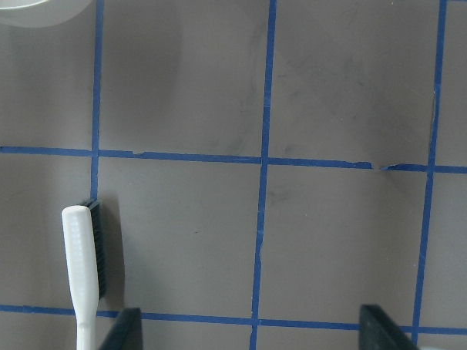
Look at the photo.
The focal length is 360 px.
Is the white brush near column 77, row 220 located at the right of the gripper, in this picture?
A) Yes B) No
B)
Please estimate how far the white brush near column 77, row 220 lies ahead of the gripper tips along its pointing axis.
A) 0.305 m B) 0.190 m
A)
